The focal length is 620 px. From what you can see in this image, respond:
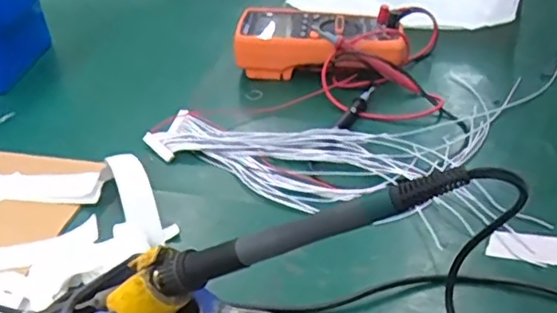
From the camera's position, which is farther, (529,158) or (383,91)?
(383,91)

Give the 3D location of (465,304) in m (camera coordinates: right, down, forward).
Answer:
(0.127, 0.101, 0.410)

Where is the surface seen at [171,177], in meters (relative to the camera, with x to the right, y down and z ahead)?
(-0.095, 0.019, 0.547)

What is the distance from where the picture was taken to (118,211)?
478mm

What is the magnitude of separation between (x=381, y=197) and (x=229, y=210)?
0.825 feet

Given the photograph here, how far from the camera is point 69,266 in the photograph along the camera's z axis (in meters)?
0.447

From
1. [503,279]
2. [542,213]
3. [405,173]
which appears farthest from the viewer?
[405,173]

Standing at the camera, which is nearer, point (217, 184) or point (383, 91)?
point (217, 184)

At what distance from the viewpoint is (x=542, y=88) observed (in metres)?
0.632

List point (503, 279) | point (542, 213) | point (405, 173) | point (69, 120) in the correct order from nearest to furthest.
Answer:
point (503, 279), point (542, 213), point (405, 173), point (69, 120)

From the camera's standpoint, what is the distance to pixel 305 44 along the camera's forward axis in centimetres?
64.7

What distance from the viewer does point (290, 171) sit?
542 millimetres

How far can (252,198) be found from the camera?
520 millimetres

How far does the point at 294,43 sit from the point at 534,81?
24.9 centimetres

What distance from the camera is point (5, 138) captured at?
659mm

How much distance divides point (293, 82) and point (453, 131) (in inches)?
7.13

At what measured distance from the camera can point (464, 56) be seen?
693mm

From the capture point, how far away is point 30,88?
2.382 feet

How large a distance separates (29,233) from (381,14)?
0.421 metres

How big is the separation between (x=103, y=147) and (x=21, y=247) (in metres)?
0.170

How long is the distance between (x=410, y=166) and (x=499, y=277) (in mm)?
135

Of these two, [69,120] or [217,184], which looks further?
[69,120]

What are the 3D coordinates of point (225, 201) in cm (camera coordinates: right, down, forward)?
(-4.5, 3.9, 52.0)
